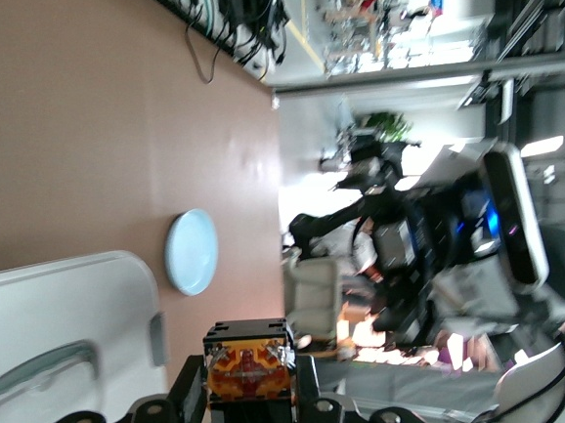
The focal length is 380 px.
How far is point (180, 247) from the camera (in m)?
0.790
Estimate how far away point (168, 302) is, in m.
0.767
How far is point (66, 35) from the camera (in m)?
0.527
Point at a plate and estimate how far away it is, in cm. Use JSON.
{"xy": [191, 249], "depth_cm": 83.4}
